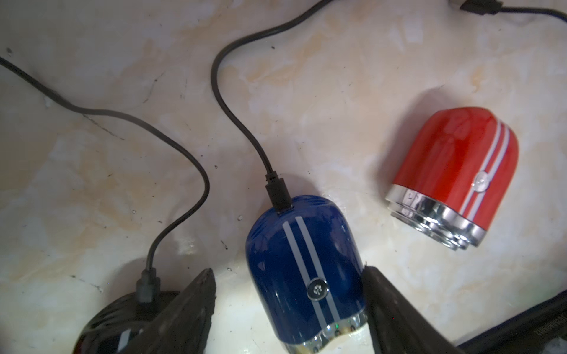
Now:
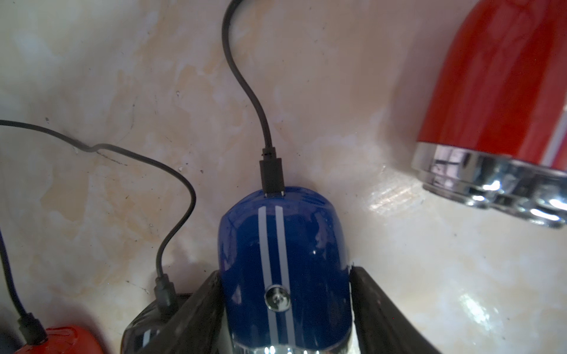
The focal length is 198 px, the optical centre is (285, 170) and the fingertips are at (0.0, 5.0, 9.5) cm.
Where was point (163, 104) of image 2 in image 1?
[192, 91]
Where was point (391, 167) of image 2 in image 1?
[370, 196]
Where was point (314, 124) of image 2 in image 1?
[326, 152]
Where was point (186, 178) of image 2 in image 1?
[204, 170]
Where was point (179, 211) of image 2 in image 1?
[176, 202]
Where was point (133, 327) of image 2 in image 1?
[95, 329]
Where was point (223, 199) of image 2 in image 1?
[231, 198]
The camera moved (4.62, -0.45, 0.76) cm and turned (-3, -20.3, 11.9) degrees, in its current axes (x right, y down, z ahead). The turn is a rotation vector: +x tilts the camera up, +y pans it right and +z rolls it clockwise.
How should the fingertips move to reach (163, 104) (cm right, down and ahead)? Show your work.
Same point in image 1: (192, 91)
Lens distortion: small
Without the rotation = (192, 91) rotated by (3, 20.3, -11.9) degrees = (253, 100)
Parallax in x = 253 - 163 = 90 px
Pixels from centre = 253 - 285 = -32 px
Depth = (focal length * move right - pixels from centre * move ahead) / parallax = (198 * 4.62 - (-32) * 0.76) / 90 = (914.76 - (-24.32)) / 90 = 939.08 / 90 = 10.4 cm
Right of the camera ~ -6.4 cm
Down from the camera ~ -3.3 cm
Offset = (right, down, depth) - fingertips = (-6.4, -3.3, 10.4) - (0.0, 5.0, 9.5) = (-6.4, -8.3, 0.9) cm
Between the fingers? no
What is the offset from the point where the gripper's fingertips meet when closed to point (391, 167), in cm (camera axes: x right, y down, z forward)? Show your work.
Same point in image 1: (370, 196)
Lens distortion: small
Without the rotation = (370, 196) rotated by (3, 20.3, -11.9) degrees = (476, 160)
Parallax in x = 476 - 391 = 85 px
Pixels from centre = 476 - 285 = 191 px
Depth = (focal length * move right - pixels from centre * move ahead) / parallax = (198 * 4.62 - 191 * 0.76) / 85 = (914.76 - 145.16) / 85 = 769.6 / 85 = 9.1 cm
Right of the camera = (x - centre x) * depth / focal length = (391 - 285) * 9.1 / 198 = 4.9 cm
Down from the camera = (y - centre y) * depth / focal length = (167 - 170) * 9.1 / 198 = -0.1 cm
Offset = (right, down, depth) - fingertips = (4.9, -0.1, 9.1) - (0.0, 5.0, 9.5) = (4.9, -5.1, -0.4) cm
Between the fingers? no
